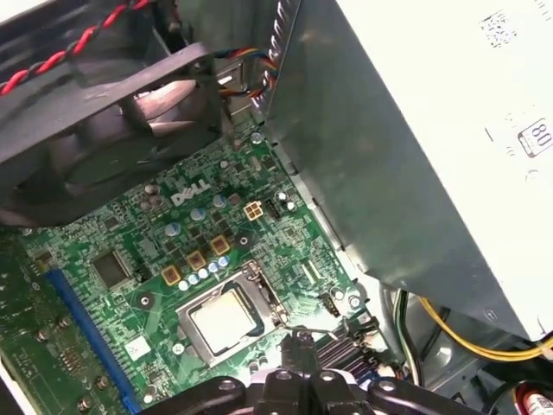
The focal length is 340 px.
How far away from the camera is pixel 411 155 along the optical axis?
0.105 metres

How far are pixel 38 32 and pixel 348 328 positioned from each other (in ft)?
0.735

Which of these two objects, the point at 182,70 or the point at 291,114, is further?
the point at 291,114

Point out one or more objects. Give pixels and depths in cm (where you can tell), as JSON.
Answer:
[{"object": "black fan", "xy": [111, 130], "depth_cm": 11.6}, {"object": "cpu", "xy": [226, 322], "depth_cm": 22.4}, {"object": "metal power supply box", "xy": [414, 174], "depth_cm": 11.0}, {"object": "thin wire lever", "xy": [318, 329]}]

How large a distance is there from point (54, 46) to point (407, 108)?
0.095m

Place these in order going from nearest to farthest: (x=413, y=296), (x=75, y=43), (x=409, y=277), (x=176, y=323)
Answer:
1. (x=75, y=43)
2. (x=409, y=277)
3. (x=176, y=323)
4. (x=413, y=296)

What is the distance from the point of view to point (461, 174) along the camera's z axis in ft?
0.327

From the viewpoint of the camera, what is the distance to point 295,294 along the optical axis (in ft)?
0.775

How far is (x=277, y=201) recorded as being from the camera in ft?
0.777

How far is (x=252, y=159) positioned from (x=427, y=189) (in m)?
0.146

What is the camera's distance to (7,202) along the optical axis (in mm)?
129

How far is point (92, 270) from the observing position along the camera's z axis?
221mm

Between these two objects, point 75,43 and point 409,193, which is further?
point 409,193

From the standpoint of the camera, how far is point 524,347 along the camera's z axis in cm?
25.2

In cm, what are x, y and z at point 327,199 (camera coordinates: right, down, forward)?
(3.2, -0.8, 21.8)

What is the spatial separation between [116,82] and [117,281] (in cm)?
16.5

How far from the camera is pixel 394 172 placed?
0.122 metres

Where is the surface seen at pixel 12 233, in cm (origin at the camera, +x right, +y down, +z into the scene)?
(-15.5, 1.2, 19.8)
